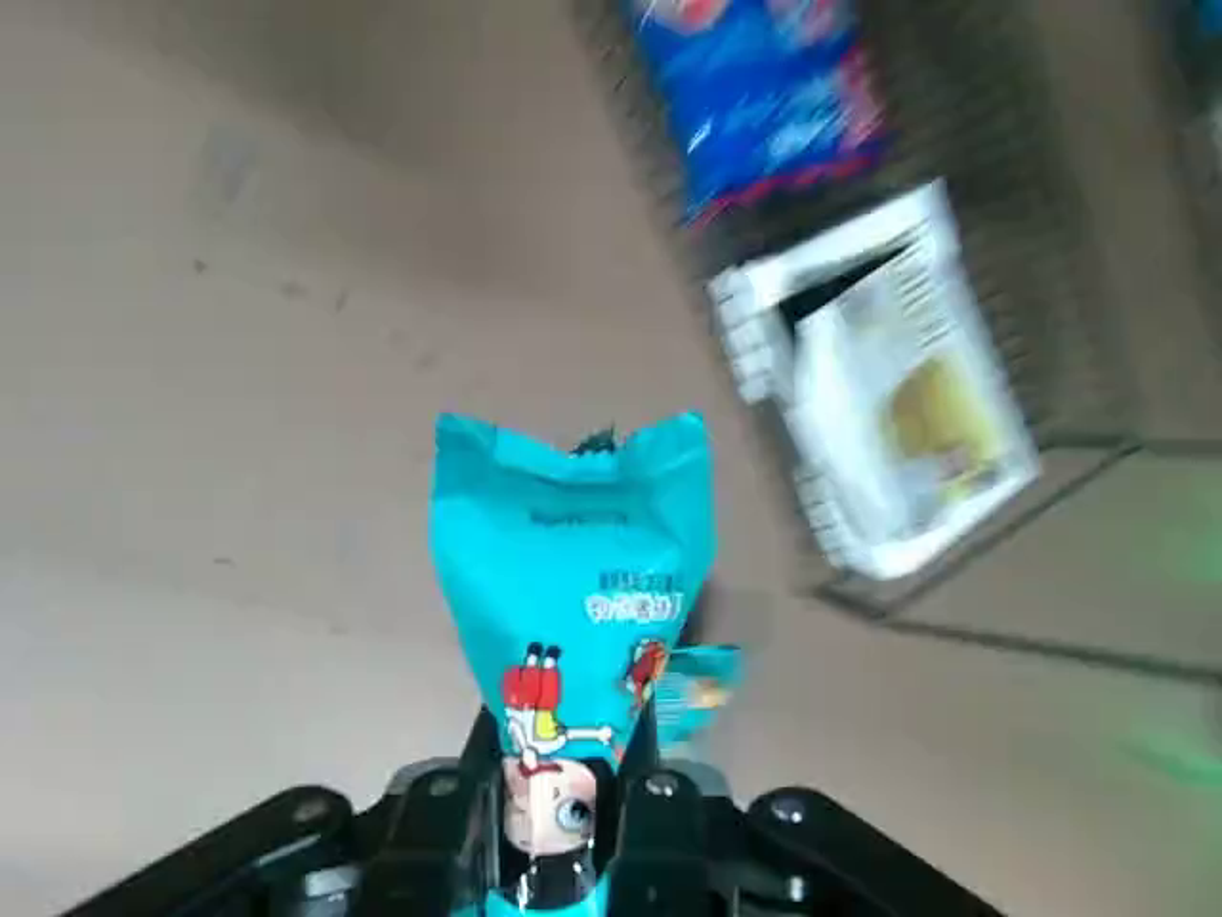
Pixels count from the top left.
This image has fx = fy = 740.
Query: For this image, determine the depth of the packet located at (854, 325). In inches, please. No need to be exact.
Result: 12 in.
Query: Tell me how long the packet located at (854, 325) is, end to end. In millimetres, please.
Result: 158 mm.
